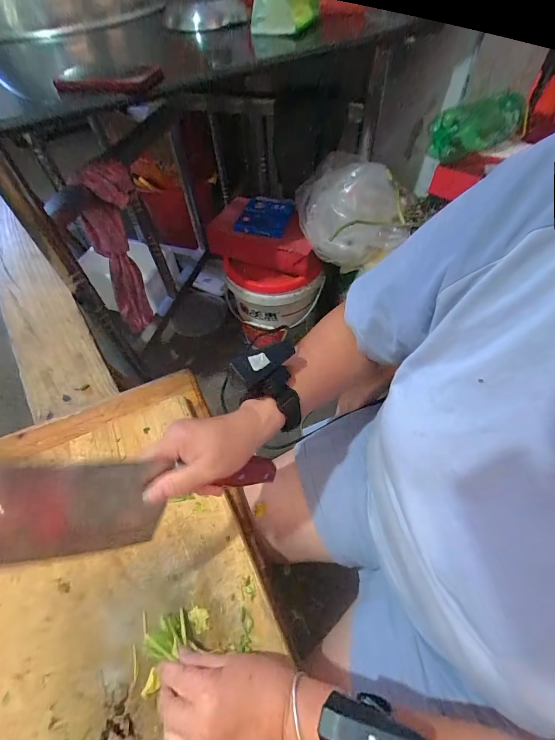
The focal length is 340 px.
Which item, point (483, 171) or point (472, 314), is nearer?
point (472, 314)

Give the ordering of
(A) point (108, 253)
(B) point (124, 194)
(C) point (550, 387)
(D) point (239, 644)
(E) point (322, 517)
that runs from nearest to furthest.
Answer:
(C) point (550, 387)
(D) point (239, 644)
(E) point (322, 517)
(B) point (124, 194)
(A) point (108, 253)

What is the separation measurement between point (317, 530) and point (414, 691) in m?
0.18

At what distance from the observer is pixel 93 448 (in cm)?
48.1

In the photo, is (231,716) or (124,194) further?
(124,194)

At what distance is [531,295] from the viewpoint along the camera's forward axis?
0.21 meters

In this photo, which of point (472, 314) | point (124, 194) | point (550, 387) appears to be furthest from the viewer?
point (124, 194)

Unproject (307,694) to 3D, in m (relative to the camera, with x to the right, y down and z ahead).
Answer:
(0.026, 0.276, 0.289)

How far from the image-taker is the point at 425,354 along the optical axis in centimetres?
28.2

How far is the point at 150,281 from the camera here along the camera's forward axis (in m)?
1.25

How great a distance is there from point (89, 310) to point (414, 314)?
0.73m

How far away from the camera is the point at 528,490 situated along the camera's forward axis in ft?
0.70

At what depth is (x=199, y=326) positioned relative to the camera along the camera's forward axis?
1240mm

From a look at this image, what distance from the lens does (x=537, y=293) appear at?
8.23 inches

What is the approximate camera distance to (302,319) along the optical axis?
103.6cm

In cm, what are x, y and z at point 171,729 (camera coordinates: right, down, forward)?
(-9.0, 30.5, 28.9)

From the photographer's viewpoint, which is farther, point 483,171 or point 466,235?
point 483,171

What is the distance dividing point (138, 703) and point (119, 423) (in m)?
0.31

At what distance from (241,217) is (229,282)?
0.17 m

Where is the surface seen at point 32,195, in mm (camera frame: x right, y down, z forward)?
(-455, -324, 632)

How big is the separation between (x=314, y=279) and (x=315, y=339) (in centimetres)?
58.1

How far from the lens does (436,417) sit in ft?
0.88

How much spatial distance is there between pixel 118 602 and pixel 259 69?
777 millimetres
